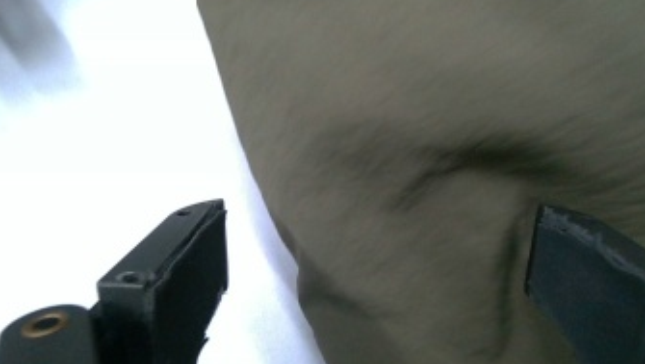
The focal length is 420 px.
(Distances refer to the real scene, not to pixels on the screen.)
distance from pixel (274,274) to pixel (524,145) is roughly three inches
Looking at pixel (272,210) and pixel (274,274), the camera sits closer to pixel (272,210).
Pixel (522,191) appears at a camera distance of three inches.
